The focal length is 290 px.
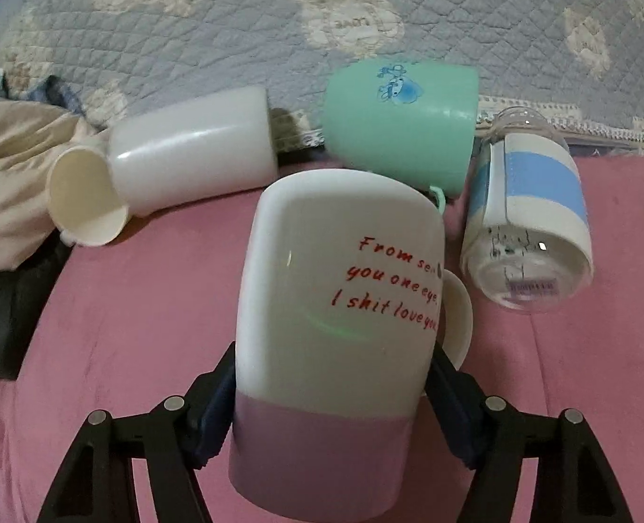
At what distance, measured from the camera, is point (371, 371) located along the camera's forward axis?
0.07 m

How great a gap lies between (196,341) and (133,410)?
0.209 ft

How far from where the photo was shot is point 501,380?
0.13 m

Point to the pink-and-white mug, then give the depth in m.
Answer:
(335, 338), 0.074 m

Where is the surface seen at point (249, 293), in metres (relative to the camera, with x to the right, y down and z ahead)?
(-0.022, 0.010, 0.084)

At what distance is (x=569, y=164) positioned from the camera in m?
0.12

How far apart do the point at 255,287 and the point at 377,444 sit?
59 millimetres

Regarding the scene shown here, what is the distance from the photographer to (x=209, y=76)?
22.8 centimetres

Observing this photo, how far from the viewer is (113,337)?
155 mm

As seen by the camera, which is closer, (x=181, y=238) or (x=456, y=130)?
(x=456, y=130)

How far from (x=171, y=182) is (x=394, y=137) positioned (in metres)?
0.14

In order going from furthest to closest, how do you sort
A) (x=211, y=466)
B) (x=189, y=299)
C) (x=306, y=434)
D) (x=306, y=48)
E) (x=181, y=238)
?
(x=306, y=48) > (x=181, y=238) > (x=189, y=299) > (x=211, y=466) > (x=306, y=434)

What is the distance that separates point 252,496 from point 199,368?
87 millimetres

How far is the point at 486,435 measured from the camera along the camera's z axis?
6.1cm

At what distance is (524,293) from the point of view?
0.13 meters

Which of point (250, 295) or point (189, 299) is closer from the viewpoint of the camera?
point (250, 295)

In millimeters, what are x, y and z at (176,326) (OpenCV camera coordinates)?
(-88, 38, 156)

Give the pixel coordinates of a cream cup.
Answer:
[85,196]

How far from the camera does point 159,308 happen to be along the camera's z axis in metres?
0.16
